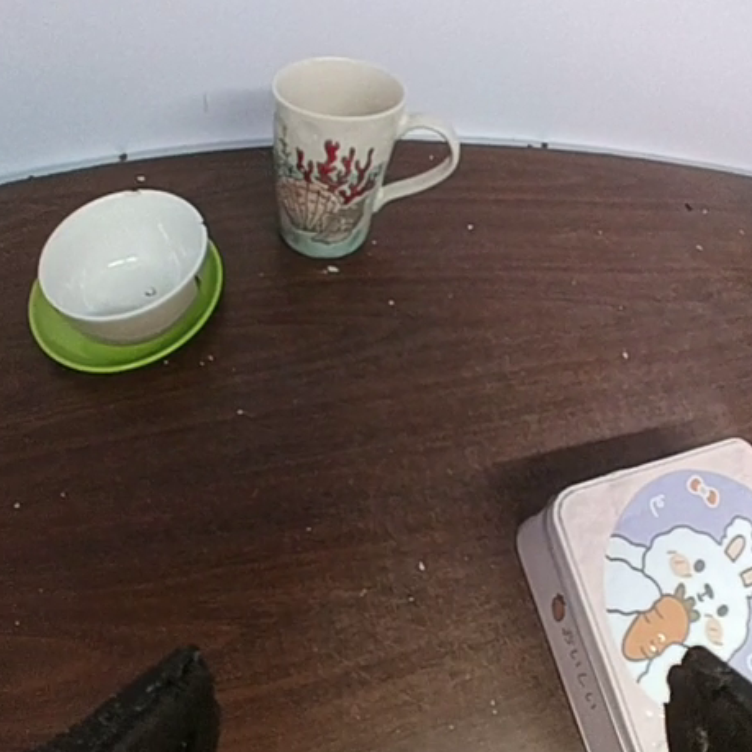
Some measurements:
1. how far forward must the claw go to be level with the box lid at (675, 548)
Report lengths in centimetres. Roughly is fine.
17 centimetres
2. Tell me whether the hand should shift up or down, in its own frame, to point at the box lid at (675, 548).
down
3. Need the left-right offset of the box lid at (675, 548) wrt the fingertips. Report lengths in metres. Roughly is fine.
right: 0.14 metres
